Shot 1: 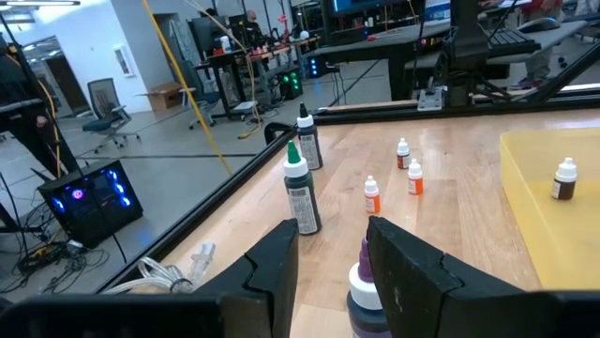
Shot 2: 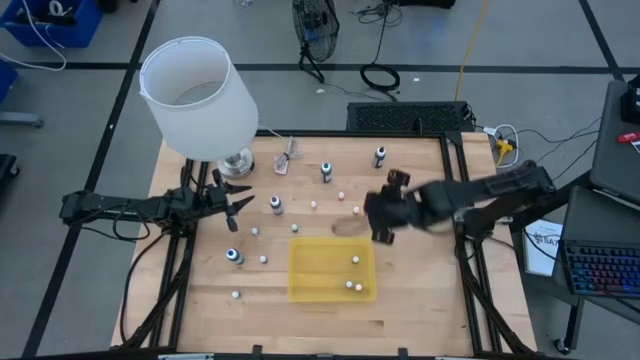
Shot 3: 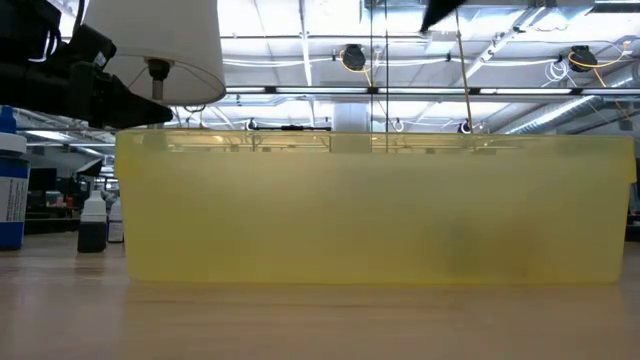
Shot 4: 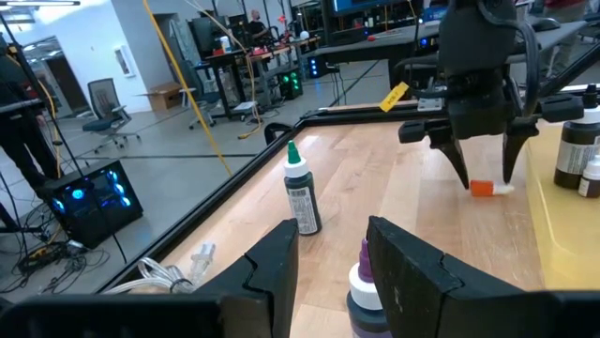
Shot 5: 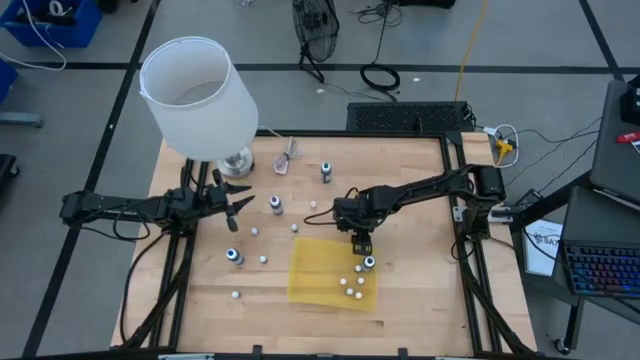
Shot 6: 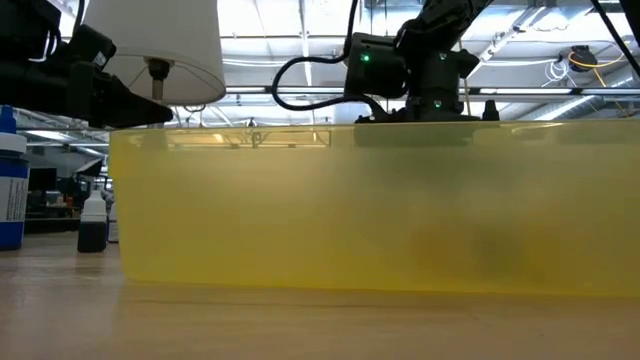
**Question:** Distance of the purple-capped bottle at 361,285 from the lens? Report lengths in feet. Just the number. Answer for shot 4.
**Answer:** 0.7

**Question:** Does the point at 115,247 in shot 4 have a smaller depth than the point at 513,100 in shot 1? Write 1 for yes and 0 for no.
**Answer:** 0

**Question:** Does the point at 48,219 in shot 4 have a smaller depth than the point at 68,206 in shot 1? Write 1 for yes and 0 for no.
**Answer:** 0

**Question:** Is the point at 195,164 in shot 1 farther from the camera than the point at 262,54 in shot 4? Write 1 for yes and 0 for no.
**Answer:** 0

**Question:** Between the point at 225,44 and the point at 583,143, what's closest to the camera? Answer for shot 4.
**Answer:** point at 583,143

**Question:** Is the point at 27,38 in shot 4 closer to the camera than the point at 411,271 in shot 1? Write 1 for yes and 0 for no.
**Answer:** 0

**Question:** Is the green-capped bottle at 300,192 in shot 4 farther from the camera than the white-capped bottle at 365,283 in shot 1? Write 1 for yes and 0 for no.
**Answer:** 1

